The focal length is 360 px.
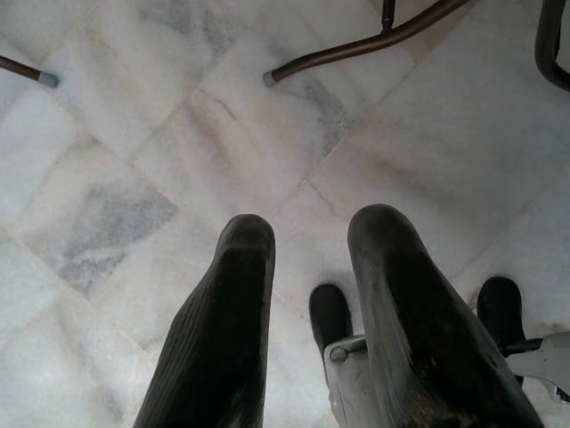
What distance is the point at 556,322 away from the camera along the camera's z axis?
619 millimetres

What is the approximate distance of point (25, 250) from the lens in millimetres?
680

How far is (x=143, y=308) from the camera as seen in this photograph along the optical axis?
659 millimetres

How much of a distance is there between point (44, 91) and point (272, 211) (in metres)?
0.51

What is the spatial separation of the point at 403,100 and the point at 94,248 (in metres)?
0.63

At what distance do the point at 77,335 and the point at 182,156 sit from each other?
0.38 m

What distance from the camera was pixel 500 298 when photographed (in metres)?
0.61

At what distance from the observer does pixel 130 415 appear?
651 millimetres

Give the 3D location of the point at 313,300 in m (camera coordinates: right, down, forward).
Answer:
(0.045, 0.148, 0.629)

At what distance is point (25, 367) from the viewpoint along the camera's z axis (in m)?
0.67

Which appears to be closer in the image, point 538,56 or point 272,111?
point 538,56

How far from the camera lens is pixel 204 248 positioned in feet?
2.16

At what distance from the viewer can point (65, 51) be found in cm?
70.0

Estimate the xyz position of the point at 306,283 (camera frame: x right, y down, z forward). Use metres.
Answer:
(0.034, 0.124, 0.647)

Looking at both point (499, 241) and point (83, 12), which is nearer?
point (499, 241)

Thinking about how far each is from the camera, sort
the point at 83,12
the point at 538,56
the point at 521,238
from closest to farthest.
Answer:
1. the point at 538,56
2. the point at 521,238
3. the point at 83,12

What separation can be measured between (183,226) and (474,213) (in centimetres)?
52.4

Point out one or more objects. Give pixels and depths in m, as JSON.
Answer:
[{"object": "floor", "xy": [134, 134], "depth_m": 0.681}]
